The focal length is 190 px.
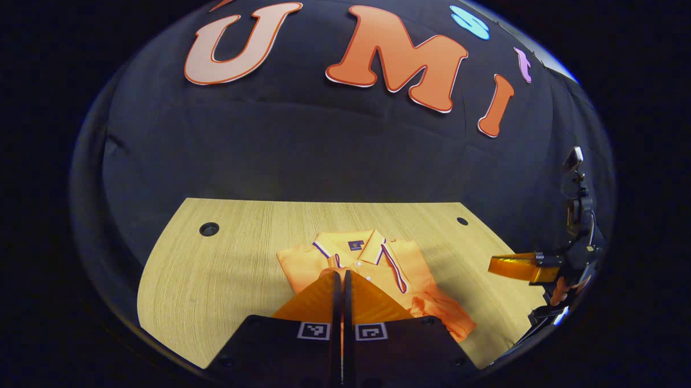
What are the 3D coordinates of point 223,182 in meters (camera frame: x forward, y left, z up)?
(0.449, 0.354, 0.042)

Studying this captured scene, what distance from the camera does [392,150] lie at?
0.50 metres

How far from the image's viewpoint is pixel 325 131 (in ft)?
1.40

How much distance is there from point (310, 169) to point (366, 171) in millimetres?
162

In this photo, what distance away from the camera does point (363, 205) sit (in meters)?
0.61

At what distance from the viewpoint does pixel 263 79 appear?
0.30 meters

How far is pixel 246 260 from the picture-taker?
0.33m

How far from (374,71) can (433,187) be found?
50.8cm

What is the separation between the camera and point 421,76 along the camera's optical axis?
0.35m

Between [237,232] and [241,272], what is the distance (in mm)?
134

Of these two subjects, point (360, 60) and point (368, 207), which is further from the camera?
point (368, 207)

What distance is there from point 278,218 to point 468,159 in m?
0.69

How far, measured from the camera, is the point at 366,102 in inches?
15.45

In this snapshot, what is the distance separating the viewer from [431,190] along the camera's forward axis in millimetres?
655

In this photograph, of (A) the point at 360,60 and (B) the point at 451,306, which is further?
(A) the point at 360,60

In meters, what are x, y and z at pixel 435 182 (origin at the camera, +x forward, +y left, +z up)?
(0.630, -0.337, 0.050)

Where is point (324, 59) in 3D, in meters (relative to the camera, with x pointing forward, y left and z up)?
(0.305, 0.046, 0.346)

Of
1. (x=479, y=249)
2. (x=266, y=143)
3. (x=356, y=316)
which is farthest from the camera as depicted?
(x=479, y=249)

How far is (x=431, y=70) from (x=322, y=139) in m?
0.38

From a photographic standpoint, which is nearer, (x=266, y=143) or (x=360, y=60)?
(x=360, y=60)

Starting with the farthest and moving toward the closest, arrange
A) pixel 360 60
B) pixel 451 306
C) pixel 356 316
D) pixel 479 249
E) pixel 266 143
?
pixel 479 249 → pixel 266 143 → pixel 360 60 → pixel 451 306 → pixel 356 316

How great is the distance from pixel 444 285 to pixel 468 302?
0.09 meters

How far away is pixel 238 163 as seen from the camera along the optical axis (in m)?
0.43
